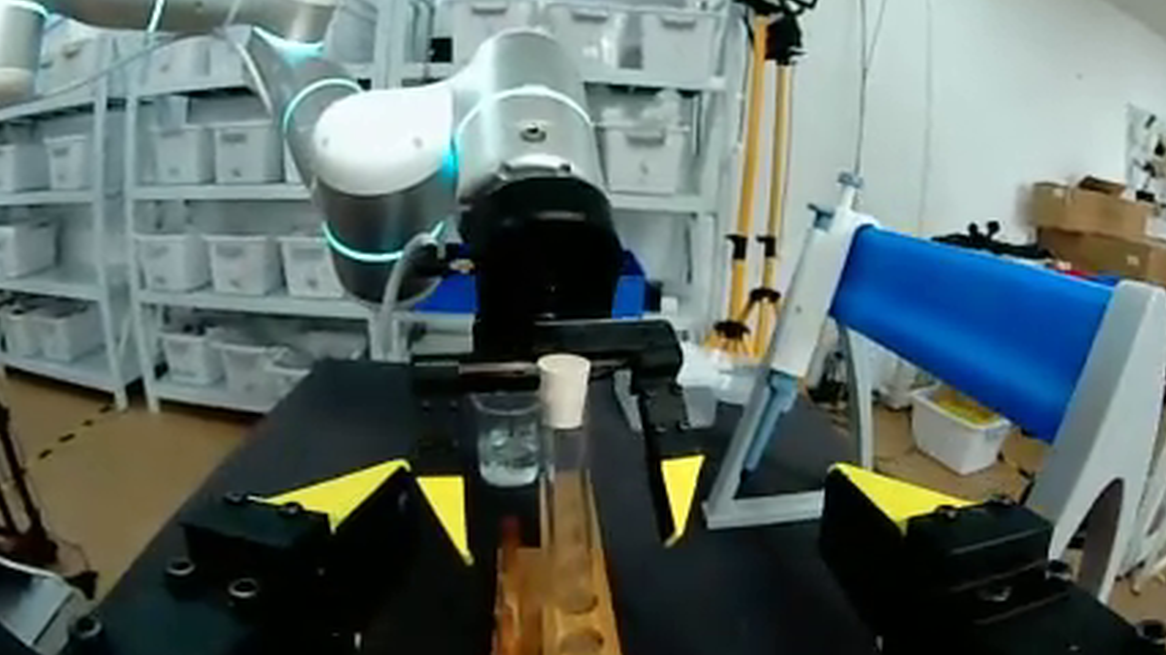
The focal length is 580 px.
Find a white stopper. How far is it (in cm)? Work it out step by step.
Position in the image: (566, 375)
Endpoints: (565, 356), (565, 427)
Size in pixels = 427 - 356 = 71 px
Actual size ≈ 2.9 cm
Distance from the camera = focal length * actual size / size in pixels = 580 * 2.9 / 71 = 23.7 cm
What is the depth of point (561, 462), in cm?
23.1
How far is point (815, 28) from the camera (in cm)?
243.9
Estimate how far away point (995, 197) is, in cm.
273.9
